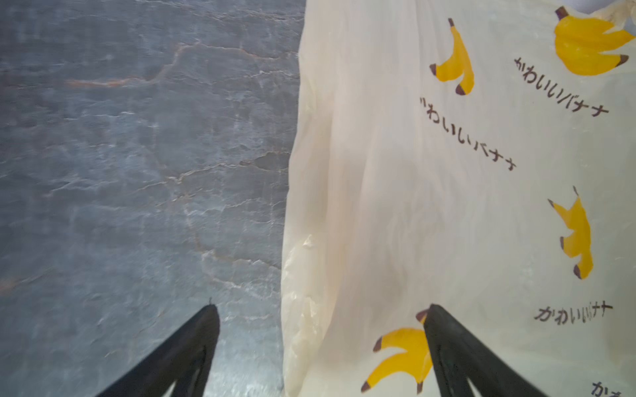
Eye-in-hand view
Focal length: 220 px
What distance is the surface at (536, 90) from the camera at?
=> 204 millimeters
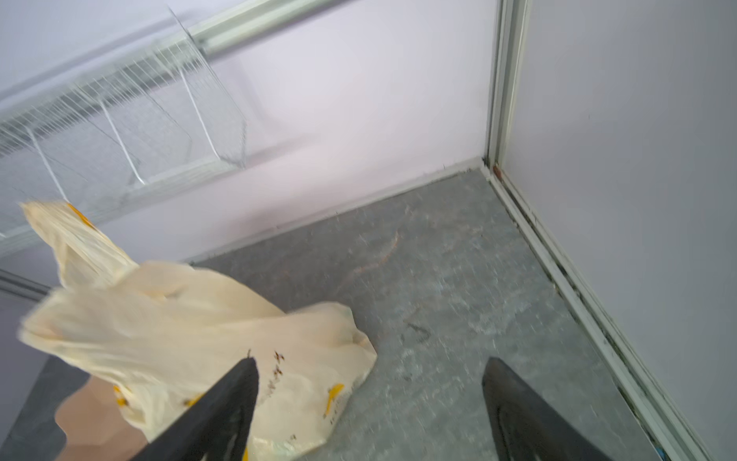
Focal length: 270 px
What distance is the surface at (678, 426) from the camera at?
=> 304 millimeters
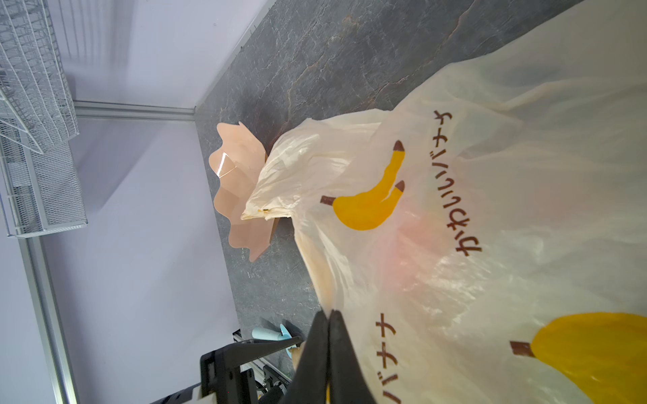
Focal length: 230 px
What distance is the surface at (568, 36) from the camera at?
=> 156 millimeters
